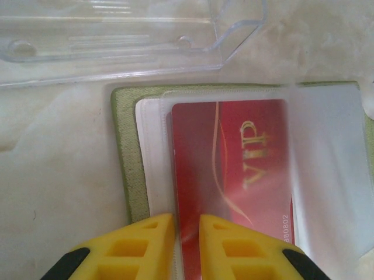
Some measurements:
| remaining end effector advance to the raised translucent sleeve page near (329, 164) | 45 millimeters |
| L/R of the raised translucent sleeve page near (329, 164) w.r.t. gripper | right |
